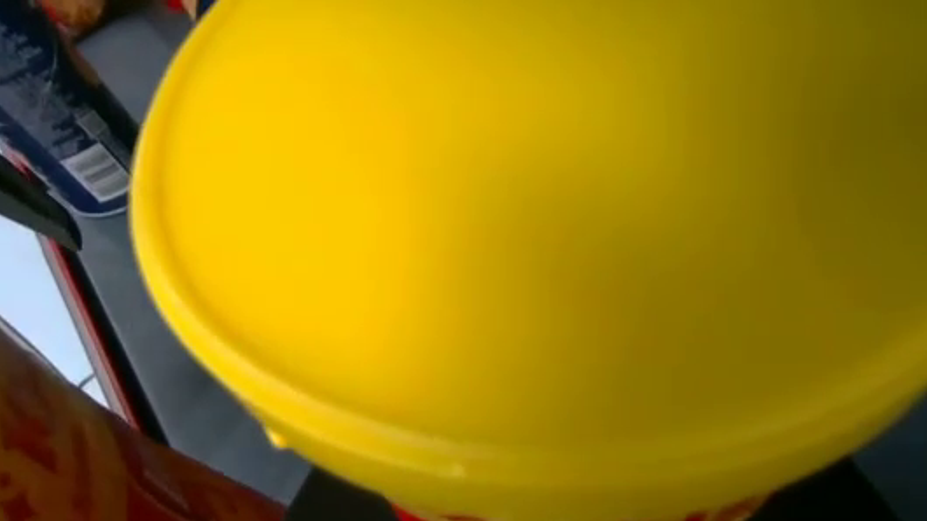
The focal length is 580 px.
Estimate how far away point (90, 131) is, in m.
0.34
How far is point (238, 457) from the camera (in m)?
0.27
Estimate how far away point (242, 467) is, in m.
0.26
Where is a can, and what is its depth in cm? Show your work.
Position in the image: (34, 93)
Edge pixels: (2, 138), (89, 67)
Size in pixels = √((89 − 2)² + (138 − 67)²) = 112 px
True size ≈ 6.0 cm
Depth = focal length × true size / size in pixels = 580 × 6.0 / 112 = 31.1 cm
